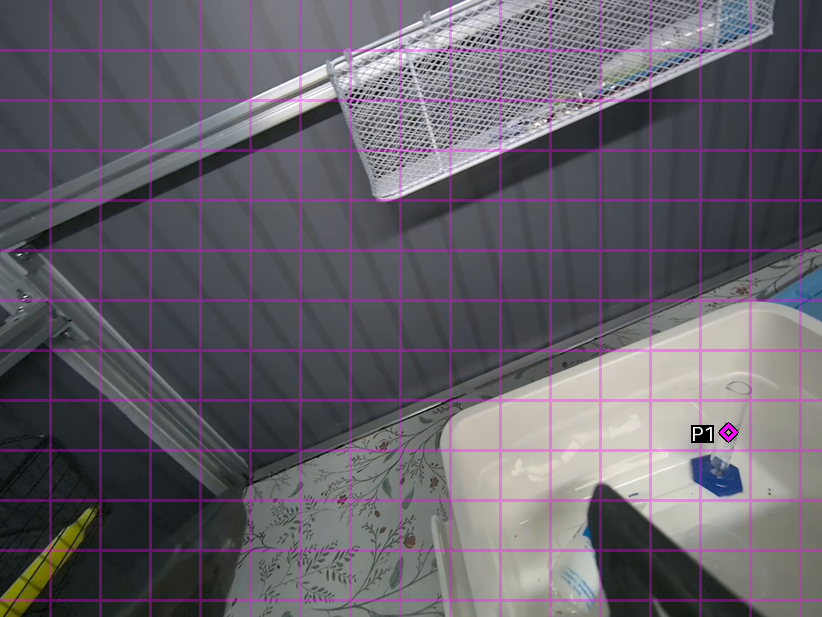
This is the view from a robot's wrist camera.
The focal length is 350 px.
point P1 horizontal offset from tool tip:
right by 297mm
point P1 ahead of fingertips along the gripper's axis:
176mm
